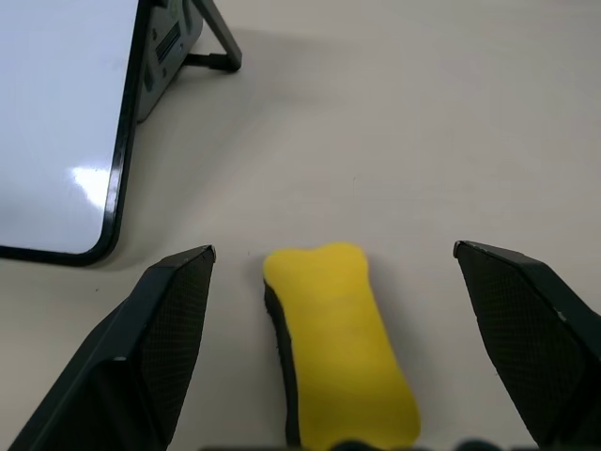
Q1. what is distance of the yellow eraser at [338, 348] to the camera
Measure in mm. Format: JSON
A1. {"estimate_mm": 118}

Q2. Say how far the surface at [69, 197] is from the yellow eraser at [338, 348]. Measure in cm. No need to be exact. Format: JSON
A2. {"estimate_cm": 11}

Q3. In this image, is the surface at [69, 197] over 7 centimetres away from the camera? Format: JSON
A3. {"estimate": true}

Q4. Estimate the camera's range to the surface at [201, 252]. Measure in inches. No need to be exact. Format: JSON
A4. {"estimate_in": 4}

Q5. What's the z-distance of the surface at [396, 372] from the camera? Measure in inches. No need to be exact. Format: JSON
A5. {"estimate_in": 5}

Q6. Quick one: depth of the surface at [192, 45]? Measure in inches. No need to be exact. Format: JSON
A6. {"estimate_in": 9}

